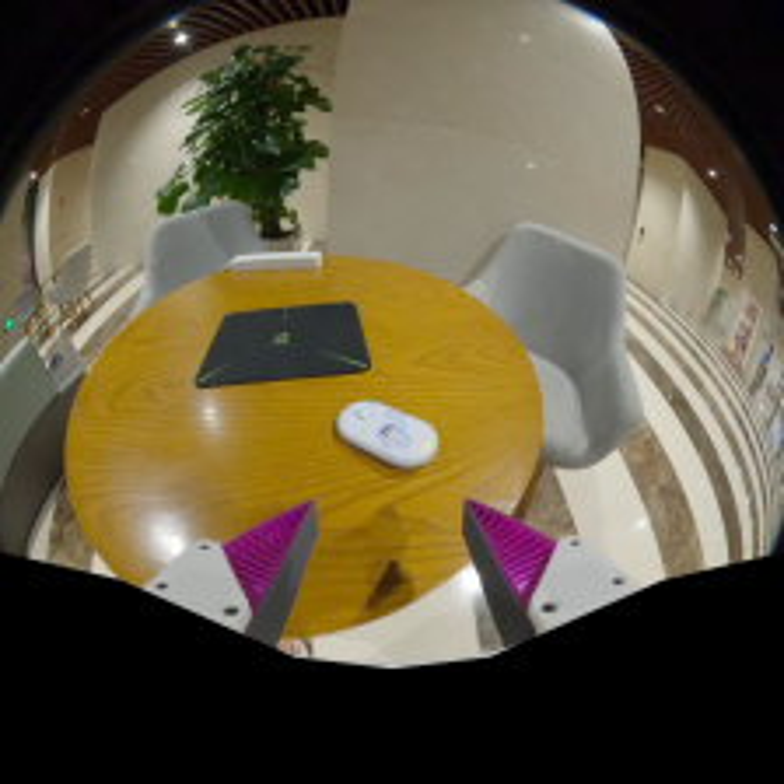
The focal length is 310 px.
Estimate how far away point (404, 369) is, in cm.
41.4
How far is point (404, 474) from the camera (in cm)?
29.5
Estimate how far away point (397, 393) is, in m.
0.38
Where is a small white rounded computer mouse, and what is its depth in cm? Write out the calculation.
Location: (386, 435)
Opposite edges: (343, 411), (433, 456)
Apparent size = sqrt((433 - 343)**2 + (456 - 411)**2) = 101 px
Physical size ~ 10.7 cm
Distance from the camera = focal length * physical size / apparent size = 310 * 10.7 / 101 = 32.8 cm
